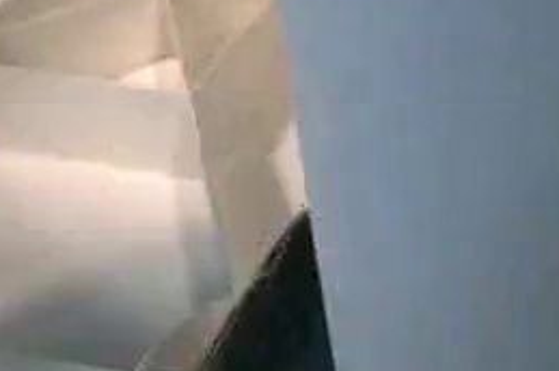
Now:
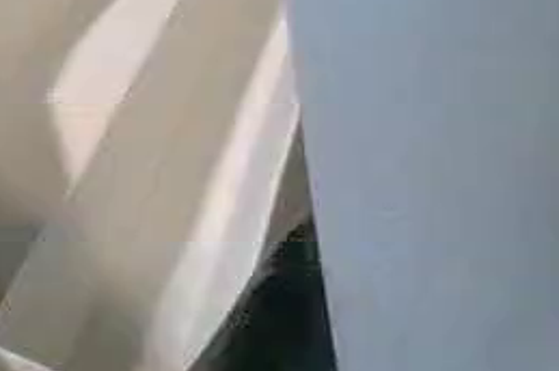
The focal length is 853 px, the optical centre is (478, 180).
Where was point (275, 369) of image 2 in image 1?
on the gripper
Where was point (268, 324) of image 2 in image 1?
on the gripper
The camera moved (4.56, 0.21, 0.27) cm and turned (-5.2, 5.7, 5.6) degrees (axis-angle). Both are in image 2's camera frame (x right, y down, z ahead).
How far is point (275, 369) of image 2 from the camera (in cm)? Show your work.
Match in image 1: it moves with the camera, so can't triangulate
Depth by eye ≈ 6.9 cm
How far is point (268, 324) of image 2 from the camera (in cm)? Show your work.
Match in image 1: it moves with the camera, so can't triangulate
Depth by eye ≈ 7.3 cm
